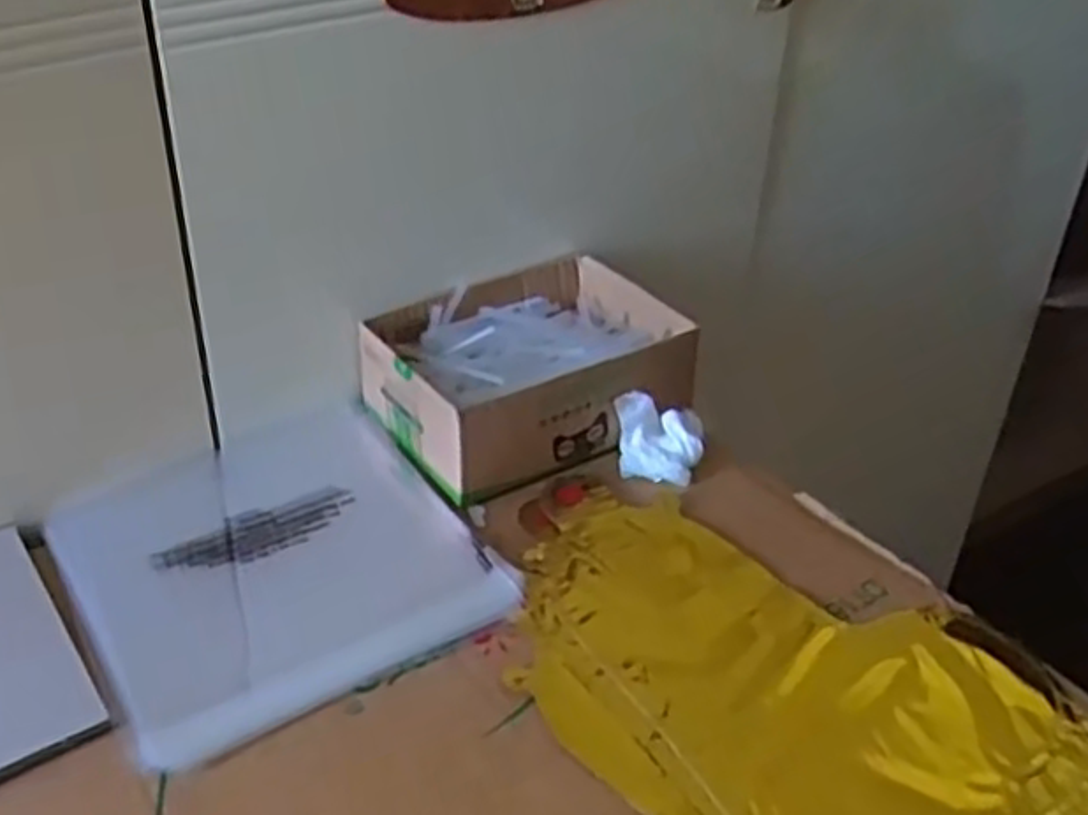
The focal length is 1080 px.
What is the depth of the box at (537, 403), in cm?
71.3
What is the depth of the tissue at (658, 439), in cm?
66.6
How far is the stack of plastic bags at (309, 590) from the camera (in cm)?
61.2
